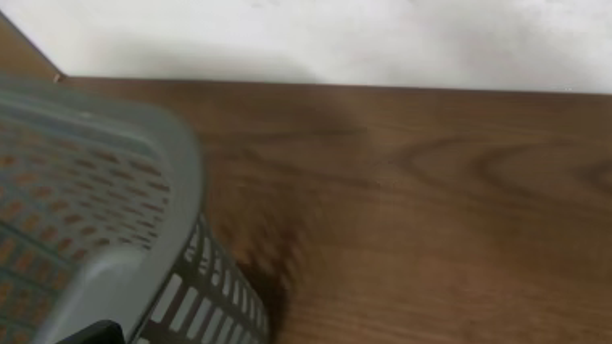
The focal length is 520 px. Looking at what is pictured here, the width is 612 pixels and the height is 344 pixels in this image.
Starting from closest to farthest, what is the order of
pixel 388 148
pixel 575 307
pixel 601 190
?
pixel 575 307 → pixel 601 190 → pixel 388 148

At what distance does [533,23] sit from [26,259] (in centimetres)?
53.2

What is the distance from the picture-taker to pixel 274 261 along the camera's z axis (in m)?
0.556

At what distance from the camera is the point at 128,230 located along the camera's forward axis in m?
0.514

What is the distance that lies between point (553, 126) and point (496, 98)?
7.1 centimetres

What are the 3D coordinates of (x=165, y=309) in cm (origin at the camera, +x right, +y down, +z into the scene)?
(-7.7, 7.6, 30.2)

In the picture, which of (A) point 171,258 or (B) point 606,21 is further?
(B) point 606,21

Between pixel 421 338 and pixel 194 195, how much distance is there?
29.4 centimetres

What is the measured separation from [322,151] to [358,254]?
13.6 centimetres

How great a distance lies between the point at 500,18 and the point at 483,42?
0.122ft

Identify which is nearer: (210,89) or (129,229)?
(129,229)

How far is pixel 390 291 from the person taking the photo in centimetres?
50.4

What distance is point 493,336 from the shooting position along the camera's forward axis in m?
0.456

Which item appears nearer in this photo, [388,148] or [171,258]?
[171,258]

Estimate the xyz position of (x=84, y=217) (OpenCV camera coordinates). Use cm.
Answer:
(-20.8, 4.3, 52.5)

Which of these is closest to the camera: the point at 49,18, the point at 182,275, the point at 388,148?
the point at 182,275

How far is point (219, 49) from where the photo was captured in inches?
26.00

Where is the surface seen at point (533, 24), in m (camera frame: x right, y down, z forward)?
(0.225, -0.146, 0.491)

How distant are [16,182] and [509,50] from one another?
480 mm

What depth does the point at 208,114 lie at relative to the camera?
2.258 ft

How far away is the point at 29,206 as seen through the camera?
49.8 cm

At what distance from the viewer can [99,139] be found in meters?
0.342

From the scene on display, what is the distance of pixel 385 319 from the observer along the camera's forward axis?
0.492m
